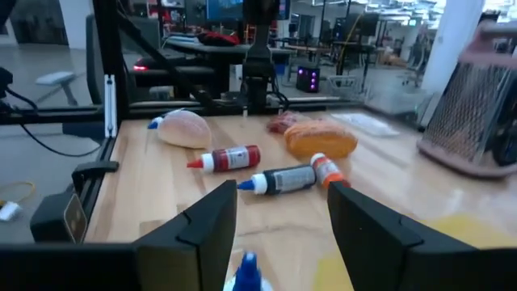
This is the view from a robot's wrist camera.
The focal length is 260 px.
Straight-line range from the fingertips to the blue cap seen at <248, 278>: 40 millimetres.
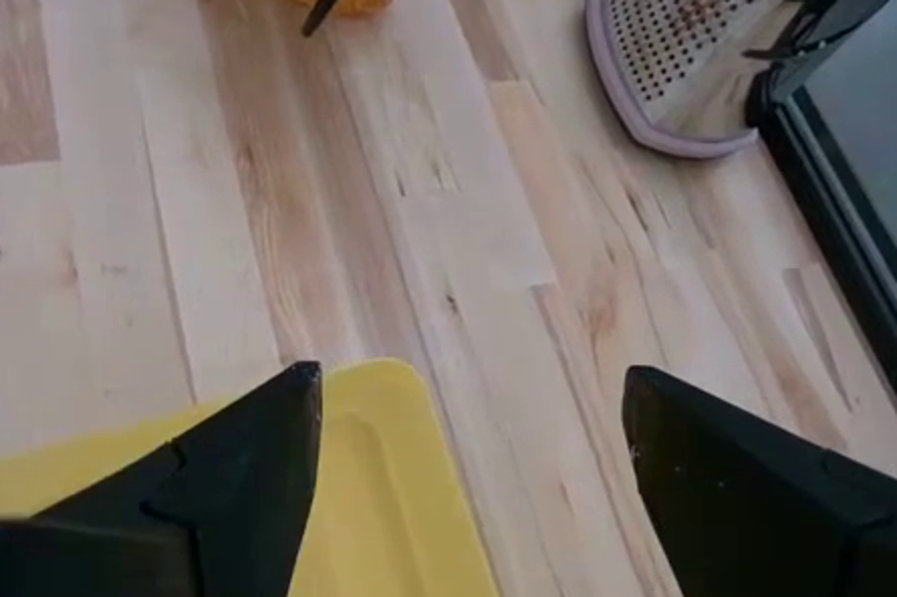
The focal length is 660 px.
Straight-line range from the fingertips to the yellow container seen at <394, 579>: 237 millimetres.
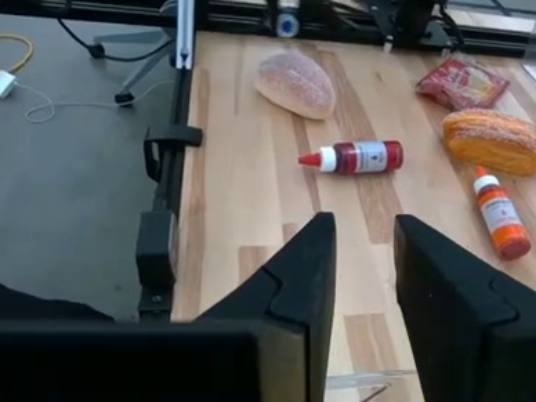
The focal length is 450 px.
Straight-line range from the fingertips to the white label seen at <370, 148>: 399 millimetres.
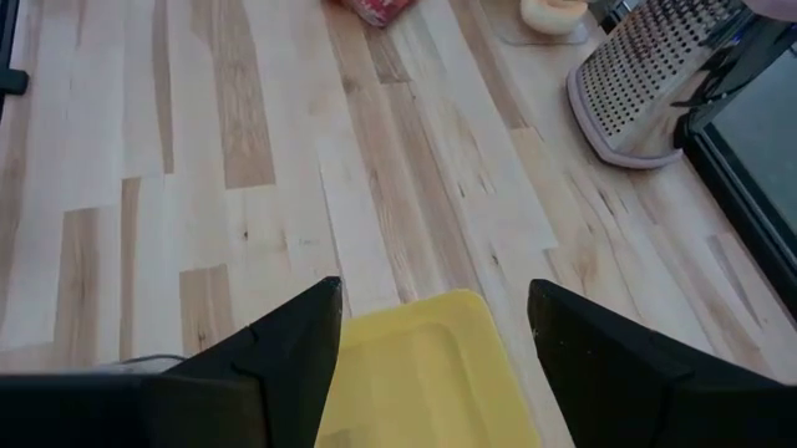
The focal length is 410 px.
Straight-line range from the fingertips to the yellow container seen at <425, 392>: 247 millimetres.
